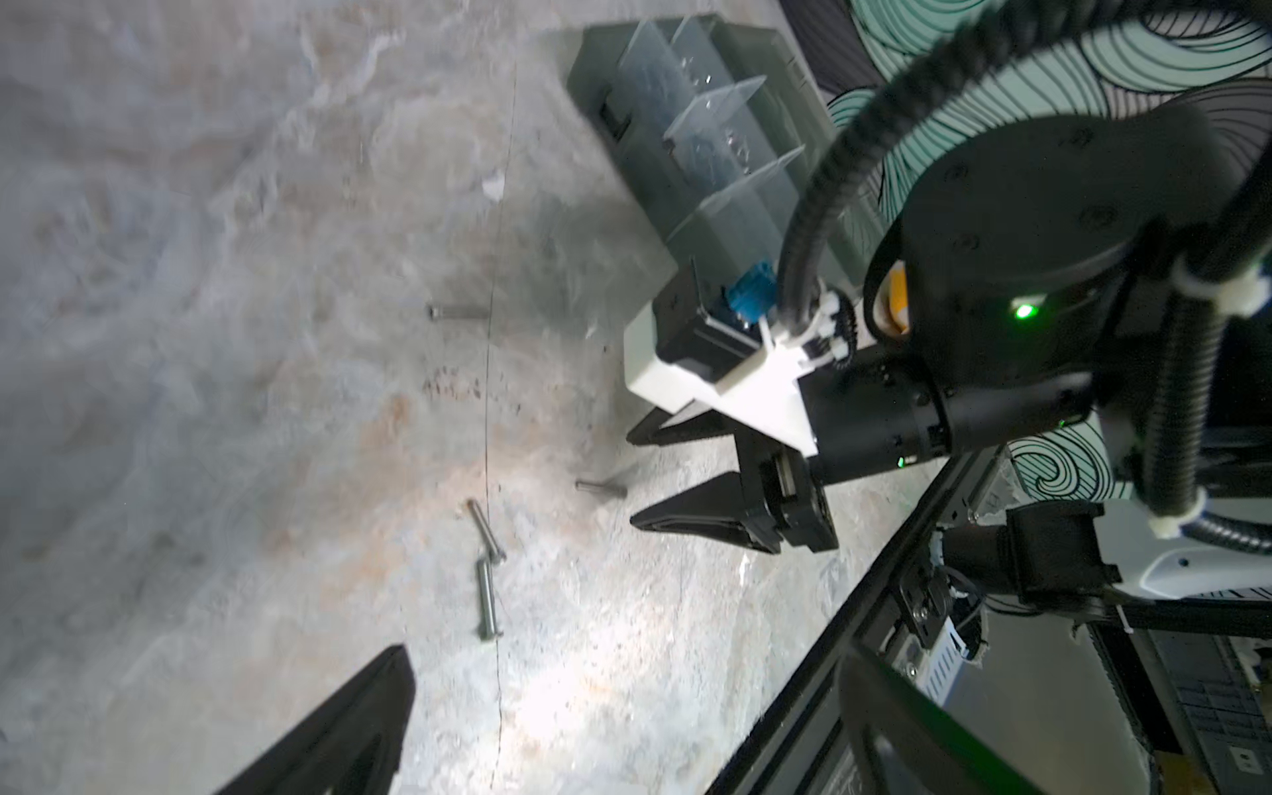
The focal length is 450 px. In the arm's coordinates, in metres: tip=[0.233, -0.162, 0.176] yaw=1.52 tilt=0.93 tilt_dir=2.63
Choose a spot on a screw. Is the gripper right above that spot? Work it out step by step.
Screw: at (492, 633)
Spot straight below the gripper: (462, 606)
Gap right in the picture ~ 0.016 m
Gap up in the picture ~ -0.013 m
Picture right, in the arm's axes = (cos(yaw), sin(yaw)) = (cos(1.52), sin(1.52)) = (0.051, 0.999)
Picture up, in the arm's axes = (-sin(yaw), cos(yaw)) = (-0.999, 0.051)
Move = gap right * picture right + gap up * picture up = 0.016 * (0.051, 0.999) + (-0.013) * (-0.999, 0.051) = (0.014, 0.015) m
Goal = tip + move = (0.233, -0.162) + (0.014, 0.015) = (0.247, -0.147) m
Length of the move = sqrt(0.014**2 + 0.015**2) = 0.021 m
Lined up (within 0.02 m)? 0.021 >= 0.02, so no
